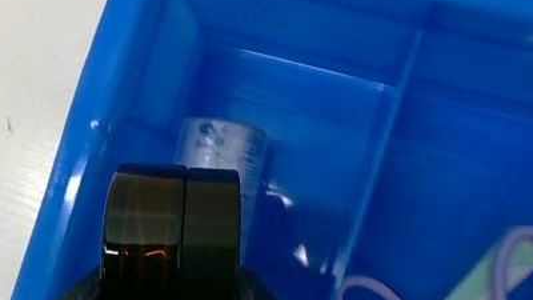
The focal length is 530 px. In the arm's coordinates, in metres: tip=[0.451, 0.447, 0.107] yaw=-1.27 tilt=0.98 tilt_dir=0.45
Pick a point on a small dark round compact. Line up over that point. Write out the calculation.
Small dark round compact: at (171, 228)
Spot straight below the gripper: (172, 278)
Gap right in the image ≈ 0.008 m
Gap up in the image ≈ 0.012 m
Image right, in the arm's axes = (cos(yaw), sin(yaw)) = (cos(-1.27), sin(-1.27)) = (0.296, -0.955)
Image up, in the arm's axes = (-sin(yaw), cos(yaw)) = (0.955, 0.296)
Move = gap right × image right + gap up × image up = 0.008 × (0.296, -0.955) + 0.012 × (0.955, 0.296) = (0.014, -0.004) m
New position = tip + move = (0.451, 0.447) + (0.014, -0.004) = (0.465, 0.443) m
Length of the move = √(0.014² + (-0.004)²) = 0.015 m
Lined up before moving (within 0.02 m)? 0.015 < 0.02, so yes
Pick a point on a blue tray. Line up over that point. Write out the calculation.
Blue tray: at (75, 162)
Spot straight below the gripper: (172, 278)
Gap right in the image ≈ -0.030 m
Gap up in the image ≈ 0.034 m
Image right, in the arm's axes = (cos(yaw), sin(yaw)) = (cos(-1.27), sin(-1.27)) = (0.296, -0.955)
Image up, in the arm's axes = (-sin(yaw), cos(yaw)) = (0.955, 0.296)
Move = gap right × image right + gap up × image up = -0.030 × (0.296, -0.955) + 0.034 × (0.955, 0.296) = (0.024, 0.039) m
New position = tip + move = (0.451, 0.447) + (0.024, 0.039) = (0.475, 0.486) m
Length of the move = √(0.024² + 0.039²) = 0.046 m
Lined up before moving (within 0.02 m)? 0.046 ≥ 0.02, so no
